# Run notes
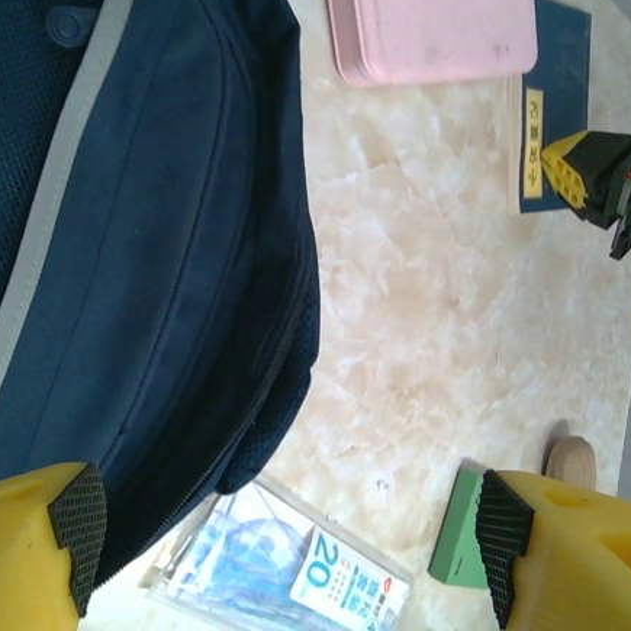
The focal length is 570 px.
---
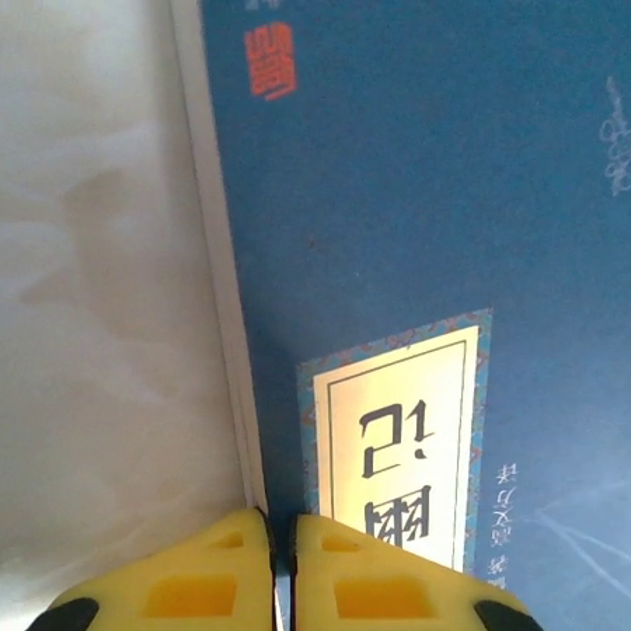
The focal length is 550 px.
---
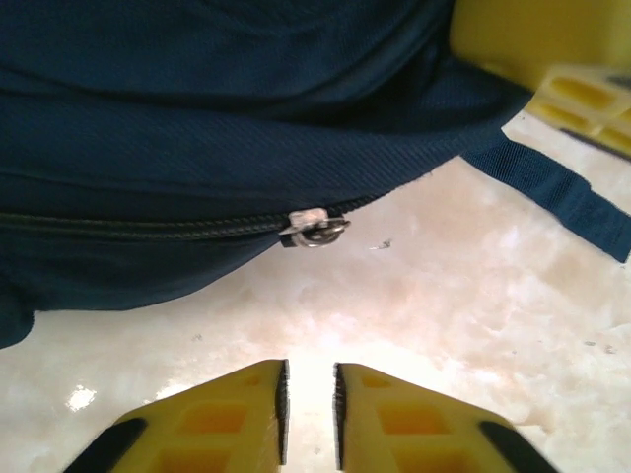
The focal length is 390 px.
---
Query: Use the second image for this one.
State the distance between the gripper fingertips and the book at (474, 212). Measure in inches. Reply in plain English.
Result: It's 2.4 inches.
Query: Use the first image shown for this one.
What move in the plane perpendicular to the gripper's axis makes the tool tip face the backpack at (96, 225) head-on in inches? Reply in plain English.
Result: You'd go 2.8 inches left and 0.0 inches up.
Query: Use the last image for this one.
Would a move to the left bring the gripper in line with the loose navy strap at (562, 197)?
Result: No.
